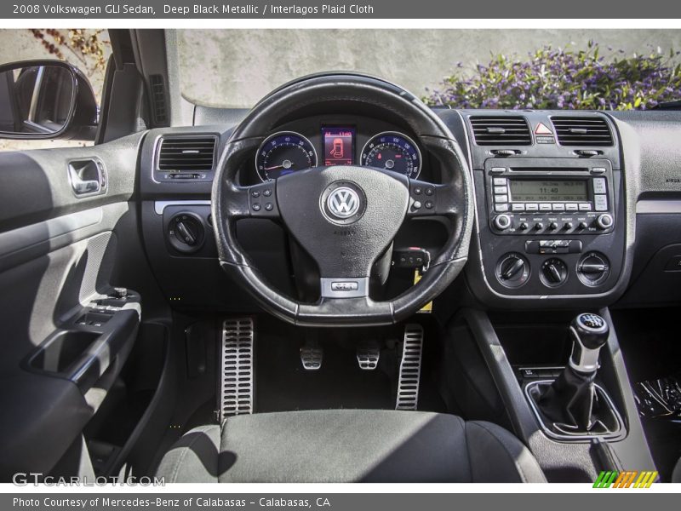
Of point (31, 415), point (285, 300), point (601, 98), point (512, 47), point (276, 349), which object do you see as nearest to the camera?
point (31, 415)

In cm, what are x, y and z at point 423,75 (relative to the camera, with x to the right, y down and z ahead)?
(76, -166, 479)

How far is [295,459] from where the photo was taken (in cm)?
143

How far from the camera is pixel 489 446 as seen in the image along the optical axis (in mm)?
1406

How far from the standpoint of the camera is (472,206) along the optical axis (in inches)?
63.1

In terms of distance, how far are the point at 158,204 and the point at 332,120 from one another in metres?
0.77

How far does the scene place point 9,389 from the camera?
140 cm

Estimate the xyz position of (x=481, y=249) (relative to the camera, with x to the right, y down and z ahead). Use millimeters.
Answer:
(496, -22, 1829)

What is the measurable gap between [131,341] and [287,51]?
3.75 meters

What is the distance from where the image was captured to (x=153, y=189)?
203 centimetres

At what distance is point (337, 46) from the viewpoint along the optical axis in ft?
15.8

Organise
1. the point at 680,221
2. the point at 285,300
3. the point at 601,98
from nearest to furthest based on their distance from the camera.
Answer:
the point at 285,300 → the point at 680,221 → the point at 601,98

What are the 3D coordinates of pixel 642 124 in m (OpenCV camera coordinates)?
(1.15, -0.50, 1.98)

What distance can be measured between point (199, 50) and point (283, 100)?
12.8 ft

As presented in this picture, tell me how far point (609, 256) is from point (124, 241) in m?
1.83

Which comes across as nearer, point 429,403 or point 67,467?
point 67,467

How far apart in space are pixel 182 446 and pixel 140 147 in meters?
1.21

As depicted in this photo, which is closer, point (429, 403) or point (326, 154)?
point (326, 154)

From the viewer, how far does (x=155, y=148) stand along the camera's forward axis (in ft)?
6.70

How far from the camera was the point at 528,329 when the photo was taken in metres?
2.04

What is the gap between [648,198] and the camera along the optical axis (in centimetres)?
200

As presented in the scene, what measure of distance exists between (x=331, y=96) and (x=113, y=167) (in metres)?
0.89

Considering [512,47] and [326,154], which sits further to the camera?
[512,47]
